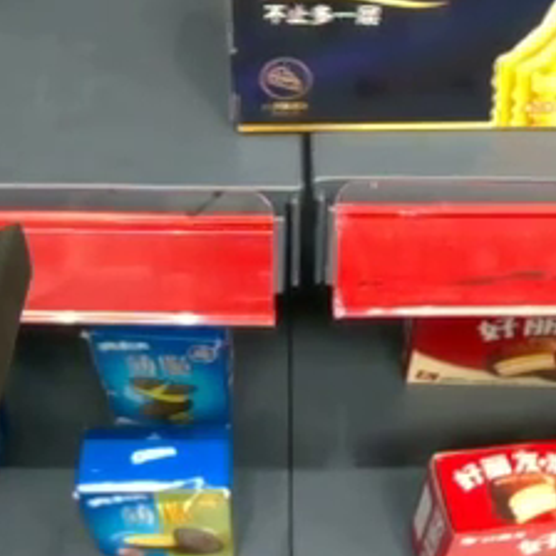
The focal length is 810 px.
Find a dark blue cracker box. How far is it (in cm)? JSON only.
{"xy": [152, 490], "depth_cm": 50.6}
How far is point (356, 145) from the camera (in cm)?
27.7
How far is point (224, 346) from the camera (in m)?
0.57
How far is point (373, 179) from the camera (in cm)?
26.7
